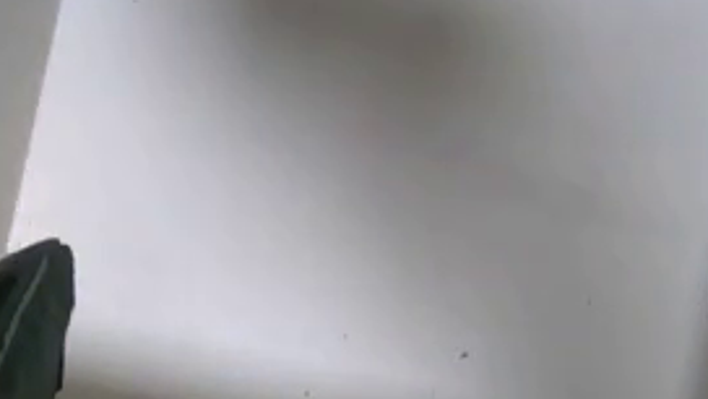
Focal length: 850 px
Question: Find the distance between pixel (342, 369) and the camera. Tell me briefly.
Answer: Roughly 308 mm from the viewpoint.

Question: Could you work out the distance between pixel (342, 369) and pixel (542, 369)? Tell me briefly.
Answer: Roughly 73 mm in a straight line.

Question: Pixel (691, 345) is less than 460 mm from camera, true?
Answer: yep

